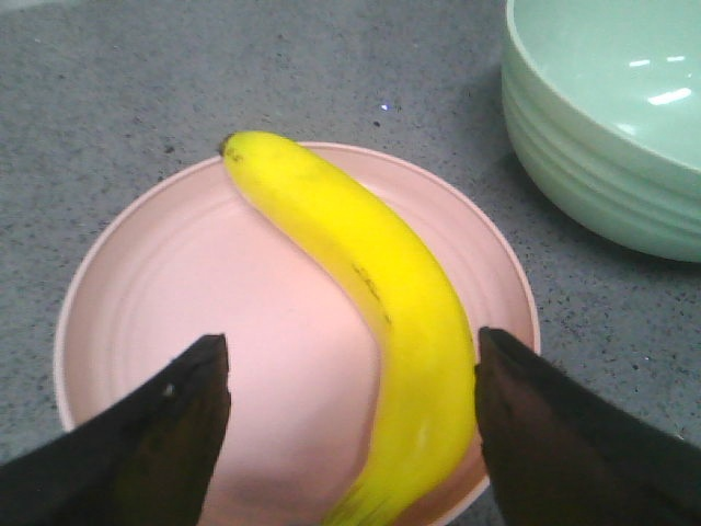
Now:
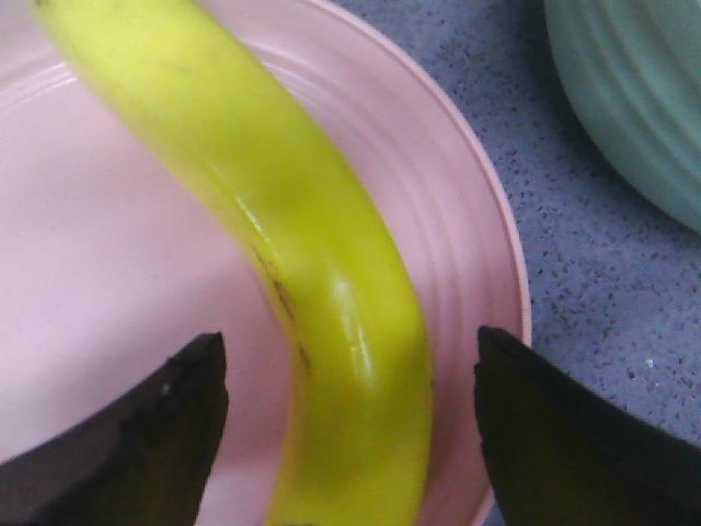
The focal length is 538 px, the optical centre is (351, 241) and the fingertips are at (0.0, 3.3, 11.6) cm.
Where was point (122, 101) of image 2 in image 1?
[278, 200]
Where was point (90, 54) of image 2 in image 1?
[263, 178]
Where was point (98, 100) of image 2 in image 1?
[259, 217]
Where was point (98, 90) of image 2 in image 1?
[263, 202]
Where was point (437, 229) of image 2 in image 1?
[469, 275]
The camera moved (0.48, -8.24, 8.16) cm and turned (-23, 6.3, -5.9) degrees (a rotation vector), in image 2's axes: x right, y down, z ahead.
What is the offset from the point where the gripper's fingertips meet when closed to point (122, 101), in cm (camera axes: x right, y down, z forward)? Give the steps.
In image 1: (278, 200)
Lens distortion: small
With the camera's turn undone = (278, 200) rotated by (23, -6.3, 5.9) degrees = (220, -53)
Disparity in y = -53 − 101 = -154 px
Pixels from centre = -53 − 241 = -294 px
Depth = (focal length × move down − pixels from centre × move ahead) / disparity = (538 × (-8.24) − (-294) × 8.16) / (-154) = (-4433.12 − (-2399.04)) / (-154) = -2034.08 / (-154) = 13.2 cm
Right of the camera = (x − centre x) × depth / focal length = (122 − 351) × 13.2 / 538 = -5.6 cm
Down from the camera = (y − centre y) × depth / focal length = (101 − 241) × 13.2 / 538 = -3.4 cm
Offset = (right, down, depth) − fingertips = (-5.6, -3.4, 13.2) − (0.0, 3.3, 11.6) = (-5.6, -6.7, 1.6) cm
Between the fingers? no
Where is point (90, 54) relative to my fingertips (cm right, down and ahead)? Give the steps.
In image 1: (263, 178)
Lens distortion: small
With the camera's turn undone = (263, 178) rotated by (23, -6.3, 5.9) degrees = (203, -85)
Disparity in y = -85 − 54 = -139 px
Pixels from centre = -85 − 241 = -326 px
Depth = (focal length × move down − pixels from centre × move ahead) / disparity = (538 × (-8.24) − (-326) × 8.16) / (-139) = (-4433.12 − (-2660.16)) / (-139) = -1772.96 / (-139) = 12.8 cm
Right of the camera = (x − centre x) × depth / focal length = (90 − 351) × 12.8 / 538 = -6.2 cm
Down from the camera = (y − centre y) × depth / focal length = (54 − 241) × 12.8 / 538 = -4.4 cm
Offset = (right, down, depth) − fingertips = (-6.2, -4.4, 12.8) − (0.0, 3.3, 11.6) = (-6.2, -7.7, 1.2) cm
Between the fingers? no
